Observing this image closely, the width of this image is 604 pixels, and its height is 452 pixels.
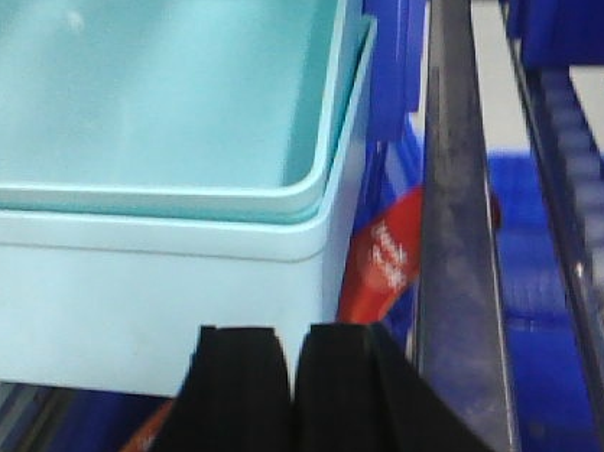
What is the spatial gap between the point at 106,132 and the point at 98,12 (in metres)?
0.113

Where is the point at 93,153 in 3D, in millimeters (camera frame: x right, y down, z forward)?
(-113, -39, 381)

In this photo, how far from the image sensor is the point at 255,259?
248mm

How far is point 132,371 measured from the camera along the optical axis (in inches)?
12.05

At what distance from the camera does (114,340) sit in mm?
295

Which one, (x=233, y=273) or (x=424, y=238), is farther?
(x=424, y=238)

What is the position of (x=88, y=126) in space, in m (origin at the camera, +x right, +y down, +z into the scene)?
(-0.119, -0.056, 0.396)

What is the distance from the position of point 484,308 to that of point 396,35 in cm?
17.4

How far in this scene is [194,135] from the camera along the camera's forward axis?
1.266 ft

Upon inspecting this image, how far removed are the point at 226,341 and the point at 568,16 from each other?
56.0 cm

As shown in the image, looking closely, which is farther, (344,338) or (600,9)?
(600,9)

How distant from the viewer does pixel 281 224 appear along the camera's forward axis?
0.240 metres

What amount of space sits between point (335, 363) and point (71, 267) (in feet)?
0.610

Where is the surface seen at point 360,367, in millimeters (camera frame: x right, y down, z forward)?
(8, 21, 105)

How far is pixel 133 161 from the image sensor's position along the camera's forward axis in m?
0.376

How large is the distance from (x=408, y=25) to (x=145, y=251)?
25.1cm

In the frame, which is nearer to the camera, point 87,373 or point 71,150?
point 87,373

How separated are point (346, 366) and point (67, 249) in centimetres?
18.1

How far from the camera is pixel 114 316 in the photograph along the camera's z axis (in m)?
0.285

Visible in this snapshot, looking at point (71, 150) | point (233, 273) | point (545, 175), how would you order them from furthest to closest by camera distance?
point (545, 175)
point (71, 150)
point (233, 273)

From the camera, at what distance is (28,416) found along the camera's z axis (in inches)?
14.97

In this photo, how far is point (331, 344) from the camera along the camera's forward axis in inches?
4.36

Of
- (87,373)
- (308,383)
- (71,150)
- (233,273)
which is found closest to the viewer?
(308,383)
